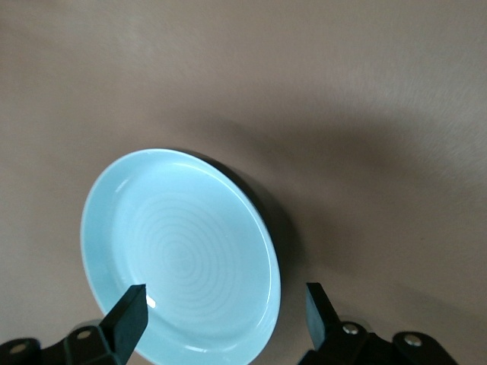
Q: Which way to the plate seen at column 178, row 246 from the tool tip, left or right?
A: left
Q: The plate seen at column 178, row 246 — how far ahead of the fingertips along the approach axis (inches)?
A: approx. 3.1 in
